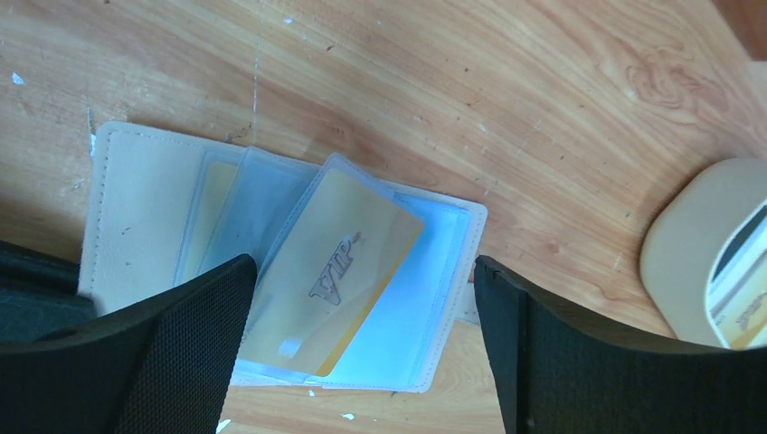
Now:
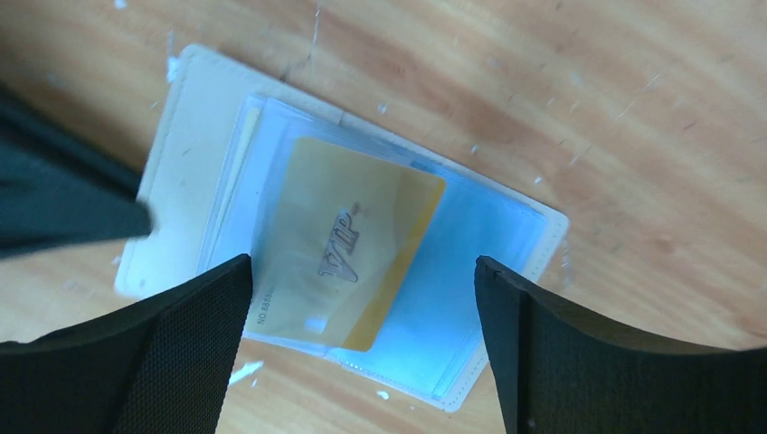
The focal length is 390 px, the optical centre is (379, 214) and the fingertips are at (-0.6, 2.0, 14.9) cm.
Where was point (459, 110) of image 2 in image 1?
[393, 162]
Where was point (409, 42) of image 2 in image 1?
[345, 105]
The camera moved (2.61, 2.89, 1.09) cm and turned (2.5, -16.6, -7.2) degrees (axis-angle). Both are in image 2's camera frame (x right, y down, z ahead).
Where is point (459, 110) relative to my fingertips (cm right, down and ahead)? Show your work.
Same point in image 1: (393, 162)
Lens distortion: small
Without the rotation = (393, 162) rotated by (-2.5, 16.6, 7.2) degrees = (516, 187)
Shift in y = 187 − 110 = 77 px
Pixels from centre = 187 − 214 = -27 px
Depth = (focal length × move down − pixels from centre × move ahead) / shift = (390 × 2.89 − (-27) × 1.09) / 77 = (1127.1 − (-29.43)) / 77 = 1156.53 / 77 = 15.0 cm
Right of the camera = (x − centre x) × depth / focal length = (459 − 379) × 15.0 / 390 = 3.1 cm
Down from the camera = (y − centre y) × depth / focal length = (110 − 214) × 15.0 / 390 = -4.0 cm
From the fingertips = (right, down, depth) − fingertips = (3.1, -4.0, 15.0) − (-0.6, 2.0, 14.9) = (3.7, -6.0, 0.1) cm
Would the fingertips close on that exact spot? no
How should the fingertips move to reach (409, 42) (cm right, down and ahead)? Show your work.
Same point in image 1: (345, 105)
Lens distortion: small
Without the rotation = (345, 105) rotated by (-2.5, 16.6, 7.2) degrees = (472, 125)
Shift in y = 125 − 42 = 83 px
Pixels from centre = 125 − 214 = -89 px
Depth = (focal length × move down − pixels from centre × move ahead) / shift = (390 × 2.89 − (-89) × 1.09) / 83 = (1127.1 − (-97.01)) / 83 = 1224.11 / 83 = 14.7 cm
Right of the camera = (x − centre x) × depth / focal length = (409 − 379) × 14.7 / 390 = 1.1 cm
Down from the camera = (y − centre y) × depth / focal length = (42 − 214) × 14.7 / 390 = -6.5 cm
From the fingertips = (right, down, depth) − fingertips = (1.1, -6.5, 14.7) − (-0.6, 2.0, 14.9) = (1.7, -8.5, -0.2) cm
Would the fingertips close on that exact spot? no
